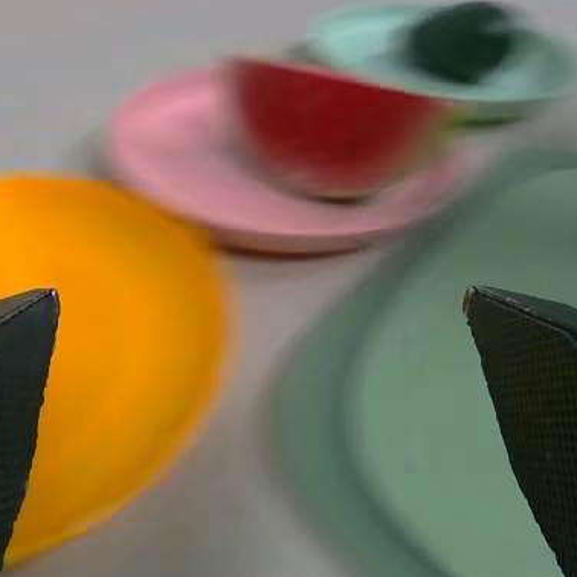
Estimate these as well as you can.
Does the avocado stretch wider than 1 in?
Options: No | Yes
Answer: Yes
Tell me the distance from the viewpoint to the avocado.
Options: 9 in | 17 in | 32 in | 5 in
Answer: 17 in
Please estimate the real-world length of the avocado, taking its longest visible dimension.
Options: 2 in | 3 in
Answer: 3 in
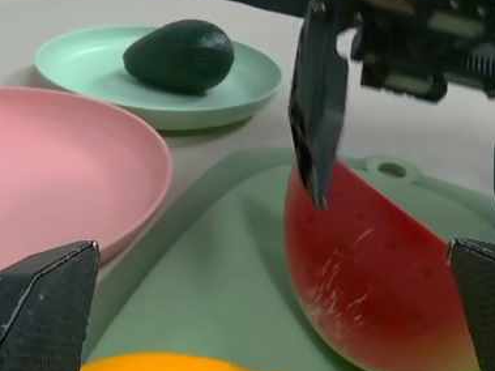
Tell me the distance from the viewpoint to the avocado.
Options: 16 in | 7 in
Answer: 16 in
